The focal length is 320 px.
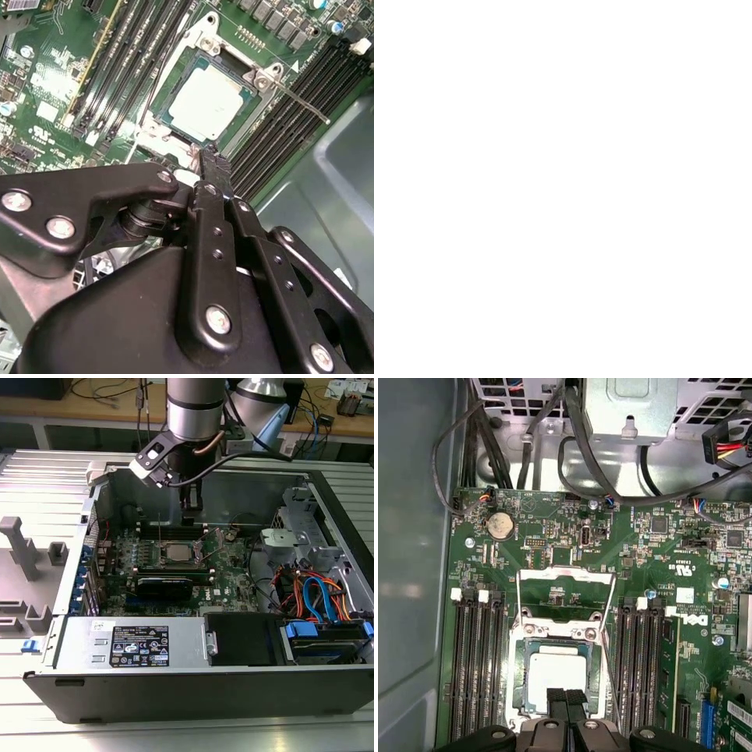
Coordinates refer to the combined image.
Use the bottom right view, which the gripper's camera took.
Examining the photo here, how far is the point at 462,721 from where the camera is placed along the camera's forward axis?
0.24 metres

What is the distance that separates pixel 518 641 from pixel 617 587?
0.09 meters

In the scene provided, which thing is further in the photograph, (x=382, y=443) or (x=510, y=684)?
(x=510, y=684)

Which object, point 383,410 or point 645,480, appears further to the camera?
point 645,480

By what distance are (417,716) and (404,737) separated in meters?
0.02

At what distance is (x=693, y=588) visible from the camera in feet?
0.82

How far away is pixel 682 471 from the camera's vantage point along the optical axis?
0.27 metres

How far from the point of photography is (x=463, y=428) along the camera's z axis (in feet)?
0.84

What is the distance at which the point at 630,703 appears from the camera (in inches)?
9.54

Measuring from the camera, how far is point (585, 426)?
175mm

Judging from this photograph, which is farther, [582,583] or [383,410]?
[582,583]

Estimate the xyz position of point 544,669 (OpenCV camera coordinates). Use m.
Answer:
(-0.016, 0.078, 0.234)

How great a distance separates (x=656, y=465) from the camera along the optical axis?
10.54 inches

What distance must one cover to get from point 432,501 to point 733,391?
0.707 ft

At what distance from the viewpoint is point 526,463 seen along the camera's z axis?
0.867 ft

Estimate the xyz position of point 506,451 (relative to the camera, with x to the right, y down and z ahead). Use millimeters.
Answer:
(-50, -97, 268)

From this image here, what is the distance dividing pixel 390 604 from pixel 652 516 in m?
0.19
